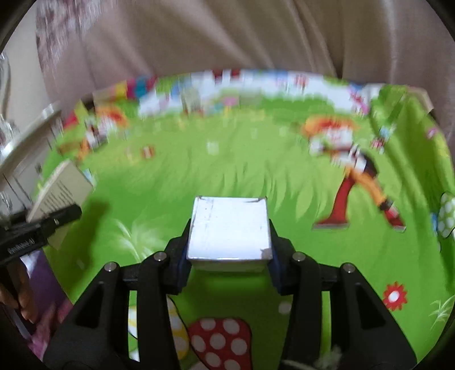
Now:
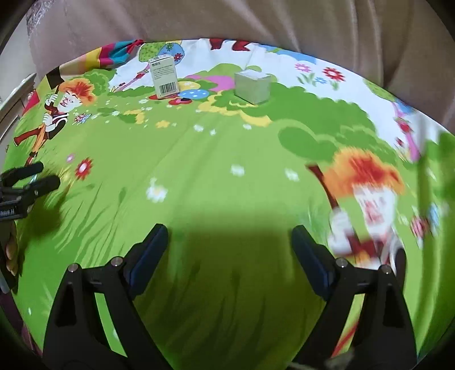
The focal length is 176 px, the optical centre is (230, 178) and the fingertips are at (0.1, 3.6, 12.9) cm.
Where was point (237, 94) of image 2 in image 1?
[242, 105]
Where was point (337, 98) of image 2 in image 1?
[306, 93]
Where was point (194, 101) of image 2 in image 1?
[216, 112]
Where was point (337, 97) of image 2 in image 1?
[305, 92]
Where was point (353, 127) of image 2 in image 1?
[318, 106]
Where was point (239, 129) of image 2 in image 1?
[249, 122]
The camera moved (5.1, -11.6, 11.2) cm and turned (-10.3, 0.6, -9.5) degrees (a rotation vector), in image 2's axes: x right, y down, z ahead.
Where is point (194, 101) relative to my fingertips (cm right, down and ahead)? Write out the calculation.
Match in image 1: (216, 112)
Lens distortion: too large to triangulate
Depth ≈ 24.5 cm
Right of the camera ≈ -5.4 cm
Down from the camera ≈ -11.7 cm
From the fingertips = (right, down, depth) − fingertips = (-5.4, -11.7, 24.5) − (0.1, 3.6, 12.9) = (-5.5, -15.3, 11.6) cm
Would closing now pinch that exact spot? no
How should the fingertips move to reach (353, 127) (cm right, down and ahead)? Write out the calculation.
Match in image 1: (318, 106)
Lens distortion: too large to triangulate
Depth ≈ 19.4 cm
Right of the camera ≈ 17.3 cm
Down from the camera ≈ -7.1 cm
From the fingertips = (right, down, depth) − fingertips = (17.3, -7.1, 19.4) − (0.1, 3.6, 12.9) = (17.2, -10.7, 6.5) cm
Would closing now pinch that exact spot? no
